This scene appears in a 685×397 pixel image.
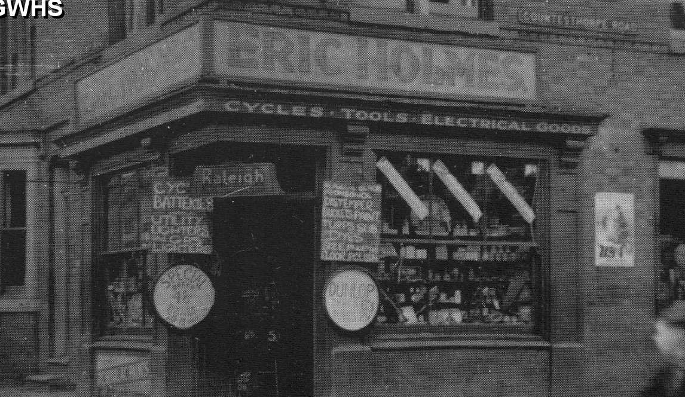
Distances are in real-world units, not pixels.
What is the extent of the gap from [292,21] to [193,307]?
3353 mm

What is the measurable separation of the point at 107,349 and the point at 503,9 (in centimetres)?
654

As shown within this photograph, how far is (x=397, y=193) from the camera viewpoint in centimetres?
1094

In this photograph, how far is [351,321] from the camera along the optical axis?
34.4 feet

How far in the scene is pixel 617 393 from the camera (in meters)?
11.6

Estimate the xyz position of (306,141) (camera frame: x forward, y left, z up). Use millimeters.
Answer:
(10445, 389, 618)

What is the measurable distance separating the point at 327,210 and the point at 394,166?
1016 mm

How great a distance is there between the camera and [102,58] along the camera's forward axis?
1244 cm

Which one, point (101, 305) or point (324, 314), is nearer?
point (324, 314)

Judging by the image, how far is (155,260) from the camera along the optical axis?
36.8 feet

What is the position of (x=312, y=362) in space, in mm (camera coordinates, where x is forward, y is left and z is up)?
(11379, 360, -1954)

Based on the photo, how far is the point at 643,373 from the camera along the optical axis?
38.6ft

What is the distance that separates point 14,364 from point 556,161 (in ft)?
27.4

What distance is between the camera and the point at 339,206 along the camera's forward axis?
1048 cm

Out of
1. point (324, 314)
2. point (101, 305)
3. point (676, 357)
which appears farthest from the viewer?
point (101, 305)

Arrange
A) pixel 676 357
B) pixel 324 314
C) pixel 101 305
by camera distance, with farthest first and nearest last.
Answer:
1. pixel 101 305
2. pixel 324 314
3. pixel 676 357

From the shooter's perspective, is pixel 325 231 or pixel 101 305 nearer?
pixel 325 231

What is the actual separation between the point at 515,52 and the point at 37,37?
24.2 feet

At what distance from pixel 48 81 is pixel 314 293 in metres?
6.01

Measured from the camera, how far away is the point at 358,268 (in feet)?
34.7

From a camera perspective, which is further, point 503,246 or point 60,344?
point 60,344

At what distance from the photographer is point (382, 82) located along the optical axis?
10.8 metres

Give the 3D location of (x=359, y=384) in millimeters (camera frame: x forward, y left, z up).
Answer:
(10386, -185, -2024)
